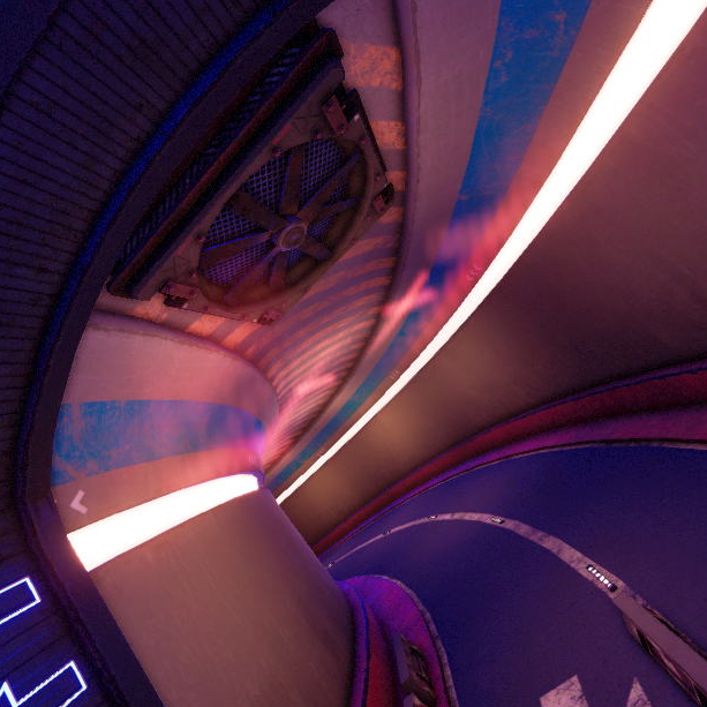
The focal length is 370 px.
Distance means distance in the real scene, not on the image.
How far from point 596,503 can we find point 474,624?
213 inches

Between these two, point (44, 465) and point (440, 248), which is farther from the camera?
point (440, 248)

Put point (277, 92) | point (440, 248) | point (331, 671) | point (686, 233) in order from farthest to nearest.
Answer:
1. point (440, 248)
2. point (331, 671)
3. point (686, 233)
4. point (277, 92)

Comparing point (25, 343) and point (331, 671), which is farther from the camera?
point (331, 671)

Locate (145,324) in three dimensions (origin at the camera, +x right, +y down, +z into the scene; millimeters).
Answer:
(-4679, -660, 8346)

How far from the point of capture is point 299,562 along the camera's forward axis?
13706 millimetres

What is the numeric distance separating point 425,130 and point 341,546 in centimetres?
3983

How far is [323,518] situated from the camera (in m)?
44.2

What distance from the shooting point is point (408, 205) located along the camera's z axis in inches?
503

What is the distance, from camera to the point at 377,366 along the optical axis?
30066 millimetres

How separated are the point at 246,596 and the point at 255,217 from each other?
9276 mm

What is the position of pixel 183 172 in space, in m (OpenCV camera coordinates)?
(-3.01, -3.23, 6.54)

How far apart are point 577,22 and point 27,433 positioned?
39.6 ft

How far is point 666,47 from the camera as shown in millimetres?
6938

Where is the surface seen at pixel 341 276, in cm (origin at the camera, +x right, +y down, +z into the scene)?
(-48, -328, 1554)

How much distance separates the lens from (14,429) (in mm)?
6009

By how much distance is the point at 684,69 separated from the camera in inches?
260

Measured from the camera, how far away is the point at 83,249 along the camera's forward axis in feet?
19.0

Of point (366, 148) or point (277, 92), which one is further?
point (366, 148)

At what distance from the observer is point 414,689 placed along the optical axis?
9612 millimetres

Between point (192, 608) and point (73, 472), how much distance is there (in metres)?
3.83

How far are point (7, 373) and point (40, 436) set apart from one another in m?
1.18

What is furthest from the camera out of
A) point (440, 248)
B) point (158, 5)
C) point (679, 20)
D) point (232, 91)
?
point (440, 248)
